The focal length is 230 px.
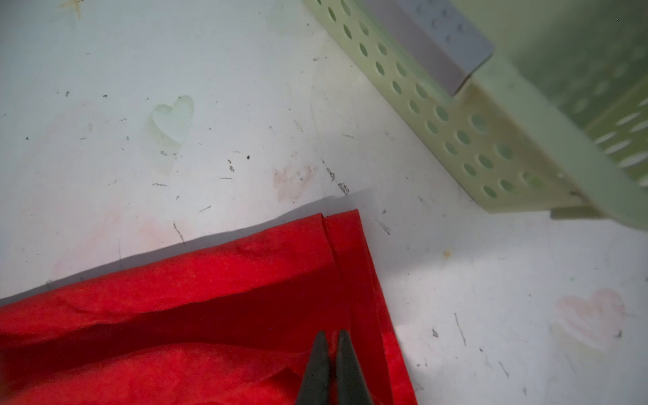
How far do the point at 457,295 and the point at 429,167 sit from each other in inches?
2.98

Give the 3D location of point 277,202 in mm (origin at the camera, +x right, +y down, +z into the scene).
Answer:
(-33, -3, 156)

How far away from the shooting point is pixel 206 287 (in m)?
0.151

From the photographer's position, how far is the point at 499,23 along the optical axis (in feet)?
0.491

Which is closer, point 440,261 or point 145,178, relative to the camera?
point 440,261

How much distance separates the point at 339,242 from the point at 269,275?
50mm

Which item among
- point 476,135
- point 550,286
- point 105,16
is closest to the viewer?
point 476,135

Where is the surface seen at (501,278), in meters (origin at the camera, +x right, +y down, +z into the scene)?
(0.106, 0.040, 0.138)

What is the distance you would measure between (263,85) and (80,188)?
15.9 centimetres

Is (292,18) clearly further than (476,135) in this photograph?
Yes

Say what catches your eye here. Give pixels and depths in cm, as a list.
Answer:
- pale yellow-green perforated basket (456,122): 10.5 cm

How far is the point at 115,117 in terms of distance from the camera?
0.576 feet

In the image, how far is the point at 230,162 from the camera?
0.162 metres

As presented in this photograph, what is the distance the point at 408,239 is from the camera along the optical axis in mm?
145

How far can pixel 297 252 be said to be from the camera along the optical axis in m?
0.147

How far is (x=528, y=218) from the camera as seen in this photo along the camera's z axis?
0.139 metres

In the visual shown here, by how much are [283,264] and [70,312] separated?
0.494ft

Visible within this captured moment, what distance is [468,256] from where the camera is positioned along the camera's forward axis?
0.141 meters
